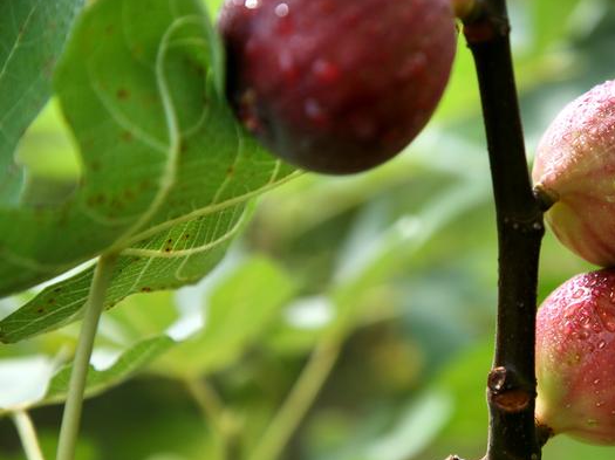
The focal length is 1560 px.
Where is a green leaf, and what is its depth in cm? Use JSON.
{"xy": [234, 317], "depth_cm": 56.0}
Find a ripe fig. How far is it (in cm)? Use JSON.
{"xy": [336, 52], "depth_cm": 26.4}
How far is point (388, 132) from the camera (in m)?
0.269
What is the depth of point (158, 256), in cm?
32.6
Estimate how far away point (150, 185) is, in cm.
28.5
